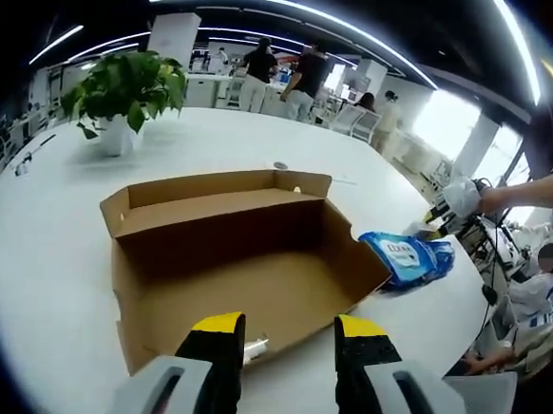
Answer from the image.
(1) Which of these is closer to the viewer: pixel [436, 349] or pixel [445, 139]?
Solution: Pixel [436, 349].
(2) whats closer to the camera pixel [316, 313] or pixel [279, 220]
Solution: Pixel [316, 313].
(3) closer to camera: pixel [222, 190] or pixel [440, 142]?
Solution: Pixel [222, 190].
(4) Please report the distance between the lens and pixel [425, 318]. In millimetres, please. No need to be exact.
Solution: 254 mm.
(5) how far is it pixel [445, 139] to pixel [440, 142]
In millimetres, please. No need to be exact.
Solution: 155 mm.
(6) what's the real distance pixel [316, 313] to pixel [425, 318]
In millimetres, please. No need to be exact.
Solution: 235 mm.
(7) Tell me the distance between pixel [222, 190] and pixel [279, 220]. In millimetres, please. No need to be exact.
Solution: 146 mm.
